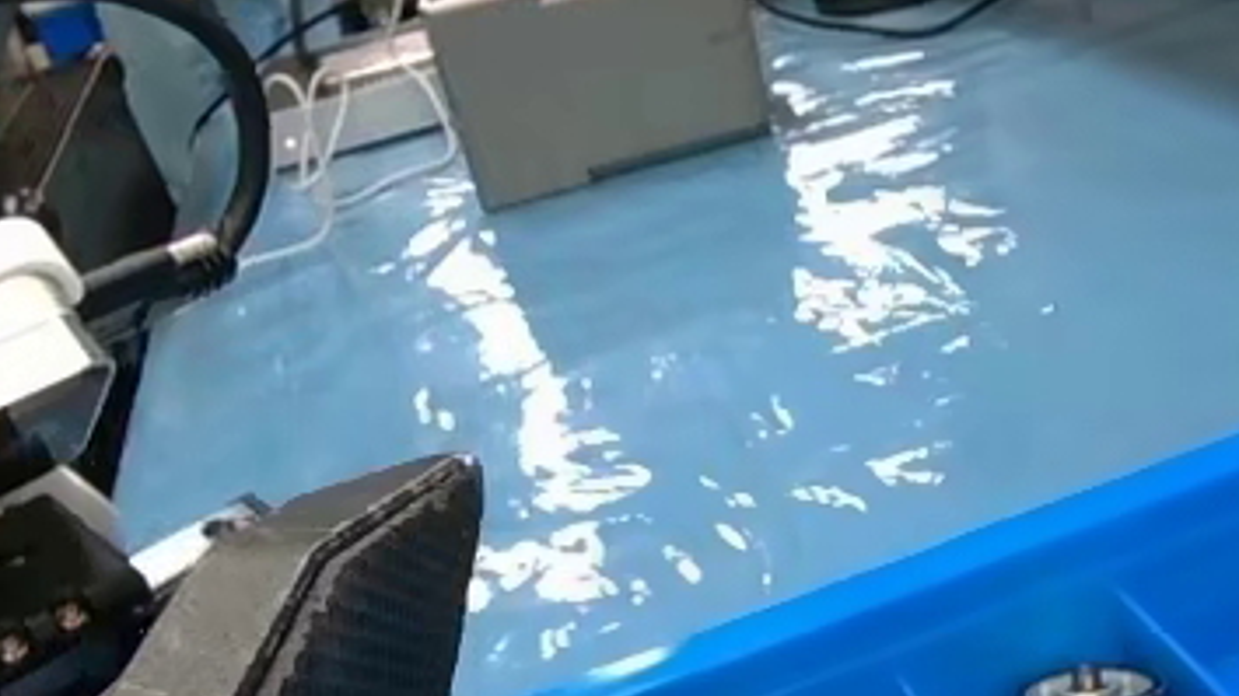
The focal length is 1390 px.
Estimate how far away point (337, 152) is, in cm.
95.6
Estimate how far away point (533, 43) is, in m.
0.755
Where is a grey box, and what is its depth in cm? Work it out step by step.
Location: (624, 19)
Opposite edges: (450, 101), (750, 18)
Span in pixels = √((750 − 450)² + (101 − 18)²) = 311 px
Actual span ≈ 17.2 cm
Depth = focal length × actual span ÷ span in pixels = 1390 × 17.2 ÷ 311 = 76.9 cm
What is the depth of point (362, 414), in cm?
57.9
